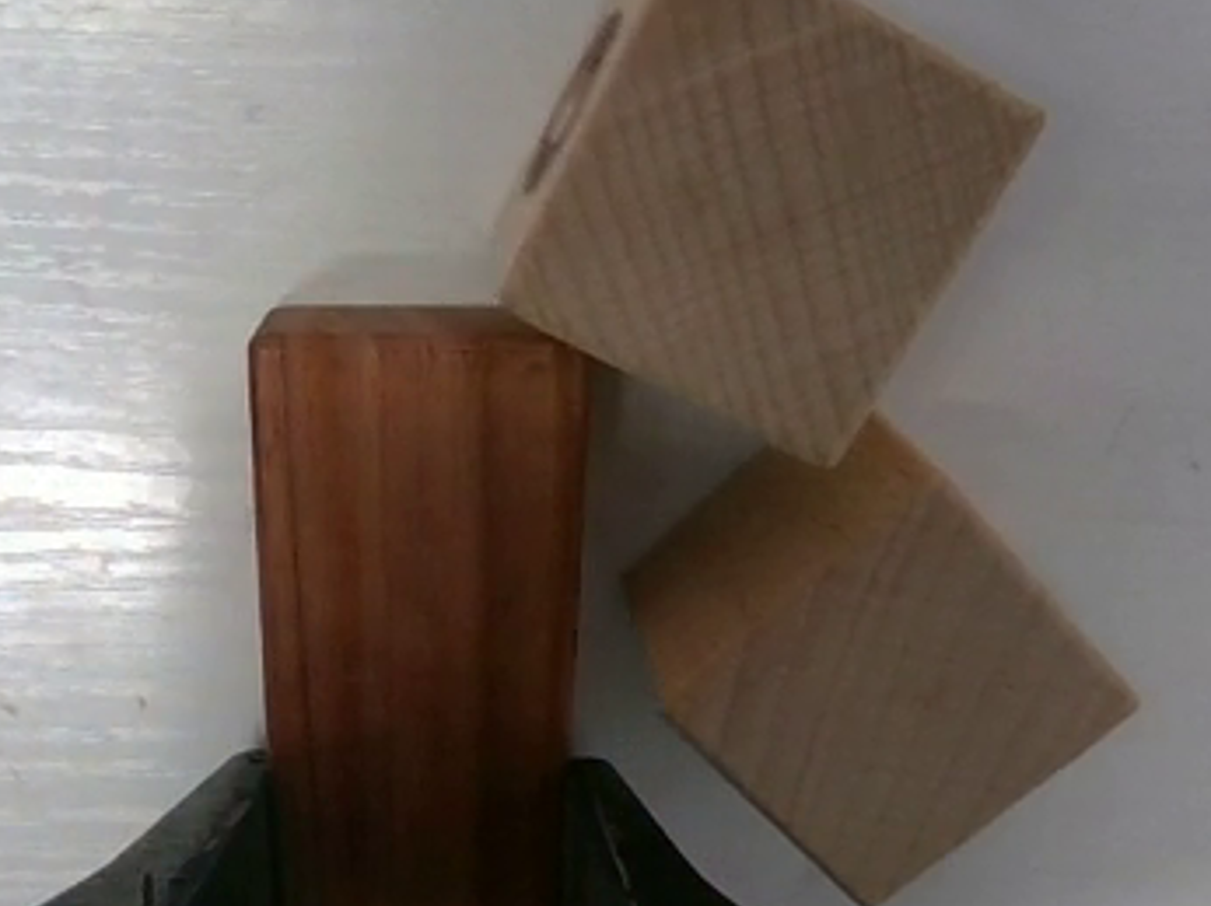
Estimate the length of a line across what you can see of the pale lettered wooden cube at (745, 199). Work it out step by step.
True size ≈ 2.9 cm
Opposite edges: (645, 375), (857, 4)
Size in pixels = √((857 − 645)² + (375 − 4)²) = 427 px
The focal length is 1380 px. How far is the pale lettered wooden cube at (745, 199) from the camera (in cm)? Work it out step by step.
Distance = focal length × true size / size in pixels = 1380 × 2.9 / 427 = 9.4 cm
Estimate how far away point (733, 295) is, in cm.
10.2
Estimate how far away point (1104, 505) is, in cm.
13.9
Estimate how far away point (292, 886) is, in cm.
13.9
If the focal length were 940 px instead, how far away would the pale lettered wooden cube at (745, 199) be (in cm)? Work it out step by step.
Distance = focal length × true size / size in pixels = 940 × 2.9 / 427 = 6.4 cm
